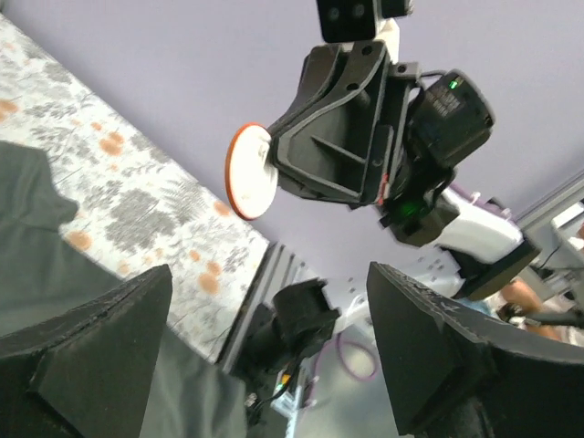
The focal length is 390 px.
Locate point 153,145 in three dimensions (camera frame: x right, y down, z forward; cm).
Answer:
(-28.0, -14.8, 78.2)

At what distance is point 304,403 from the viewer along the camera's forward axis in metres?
0.58

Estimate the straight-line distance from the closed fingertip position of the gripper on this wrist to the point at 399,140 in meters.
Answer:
0.15

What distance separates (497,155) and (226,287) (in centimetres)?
53.8

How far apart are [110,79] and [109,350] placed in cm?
81.3

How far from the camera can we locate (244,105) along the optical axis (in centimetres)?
75.8

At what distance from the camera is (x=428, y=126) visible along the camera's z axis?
1.015 feet

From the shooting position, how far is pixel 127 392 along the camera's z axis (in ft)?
0.33

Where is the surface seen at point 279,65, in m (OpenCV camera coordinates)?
(-0.024, -0.282, 0.721)

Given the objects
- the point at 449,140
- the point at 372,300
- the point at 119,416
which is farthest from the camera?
the point at 449,140

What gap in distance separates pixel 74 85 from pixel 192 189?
0.983 feet

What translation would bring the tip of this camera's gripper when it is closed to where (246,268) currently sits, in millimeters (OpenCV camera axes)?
(-75, 71, 568)

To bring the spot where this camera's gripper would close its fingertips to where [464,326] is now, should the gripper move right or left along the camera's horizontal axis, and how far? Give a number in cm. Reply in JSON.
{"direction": "right", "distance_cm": 4.6}

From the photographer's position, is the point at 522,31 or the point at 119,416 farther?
the point at 522,31

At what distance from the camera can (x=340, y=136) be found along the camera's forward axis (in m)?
0.24

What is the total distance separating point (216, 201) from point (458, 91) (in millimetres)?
578

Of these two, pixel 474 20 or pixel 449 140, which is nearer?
pixel 449 140

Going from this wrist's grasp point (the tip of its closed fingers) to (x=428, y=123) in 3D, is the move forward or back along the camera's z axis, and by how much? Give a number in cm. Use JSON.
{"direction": "forward", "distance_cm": 16.0}

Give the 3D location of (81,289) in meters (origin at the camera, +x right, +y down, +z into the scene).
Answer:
(-0.251, 0.084, 0.453)

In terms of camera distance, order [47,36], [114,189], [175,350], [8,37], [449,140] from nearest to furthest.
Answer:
[449,140] < [175,350] < [114,189] < [8,37] < [47,36]

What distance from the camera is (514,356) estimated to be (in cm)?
6.2

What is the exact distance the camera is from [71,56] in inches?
29.98

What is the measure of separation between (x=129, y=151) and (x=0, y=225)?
31.1 centimetres

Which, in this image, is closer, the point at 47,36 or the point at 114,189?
the point at 114,189

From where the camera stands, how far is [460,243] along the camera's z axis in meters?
0.46

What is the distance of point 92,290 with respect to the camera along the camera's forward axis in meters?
0.46

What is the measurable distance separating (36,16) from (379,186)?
0.83 meters
